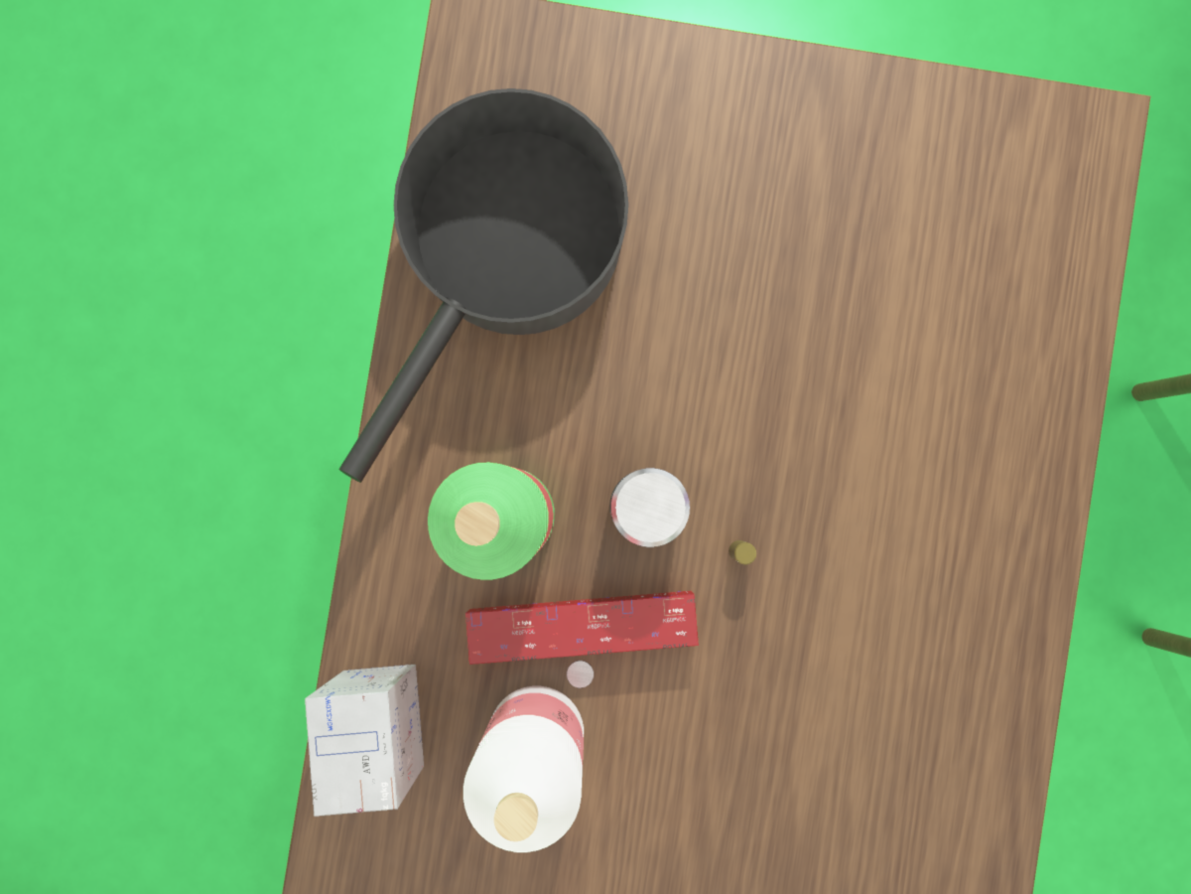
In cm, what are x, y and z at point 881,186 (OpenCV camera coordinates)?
(26.9, -24.5, 121.2)

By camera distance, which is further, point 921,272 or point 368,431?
point 921,272

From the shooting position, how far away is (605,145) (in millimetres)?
1105

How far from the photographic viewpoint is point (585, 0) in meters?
2.04

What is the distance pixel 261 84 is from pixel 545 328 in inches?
42.41

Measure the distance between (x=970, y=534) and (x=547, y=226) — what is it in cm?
48.8

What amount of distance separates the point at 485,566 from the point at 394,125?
1.25 metres

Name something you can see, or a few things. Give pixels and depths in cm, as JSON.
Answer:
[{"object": "box", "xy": [364, 740], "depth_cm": 103.6}, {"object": "cylinder", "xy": [742, 552], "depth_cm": 114.9}]

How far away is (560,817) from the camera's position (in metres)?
0.94

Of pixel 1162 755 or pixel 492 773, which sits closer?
pixel 492 773

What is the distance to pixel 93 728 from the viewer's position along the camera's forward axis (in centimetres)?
199.8

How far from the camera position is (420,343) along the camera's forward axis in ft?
3.57

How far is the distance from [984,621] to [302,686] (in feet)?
3.81

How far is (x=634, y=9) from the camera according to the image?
203.4cm

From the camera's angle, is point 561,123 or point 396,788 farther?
point 561,123

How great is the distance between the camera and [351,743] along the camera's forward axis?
1.04m

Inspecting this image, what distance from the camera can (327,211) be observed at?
6.641 ft

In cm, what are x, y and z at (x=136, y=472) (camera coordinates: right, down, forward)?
(-71.5, 3.9, 201.1)
